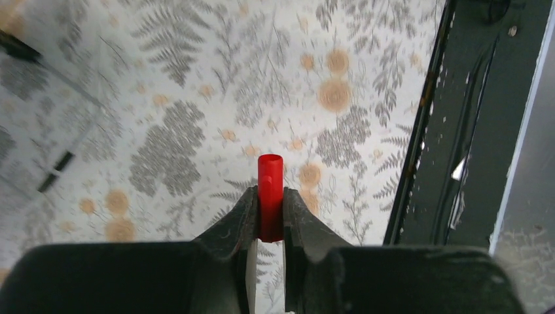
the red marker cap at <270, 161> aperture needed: 1.0 cm
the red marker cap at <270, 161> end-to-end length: 4.0 cm
